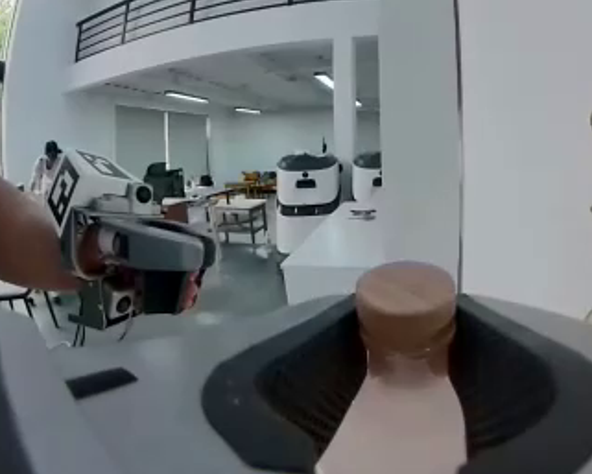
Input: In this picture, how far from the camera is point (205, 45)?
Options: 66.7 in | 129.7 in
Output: 129.7 in
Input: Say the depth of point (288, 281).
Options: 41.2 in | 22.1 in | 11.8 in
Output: 41.2 in
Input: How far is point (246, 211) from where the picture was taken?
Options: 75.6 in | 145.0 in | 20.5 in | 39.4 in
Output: 145.0 in
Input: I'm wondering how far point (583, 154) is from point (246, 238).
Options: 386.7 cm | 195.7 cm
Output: 386.7 cm
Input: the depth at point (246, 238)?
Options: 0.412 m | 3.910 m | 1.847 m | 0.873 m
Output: 3.910 m
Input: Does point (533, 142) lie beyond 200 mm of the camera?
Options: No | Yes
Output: Yes
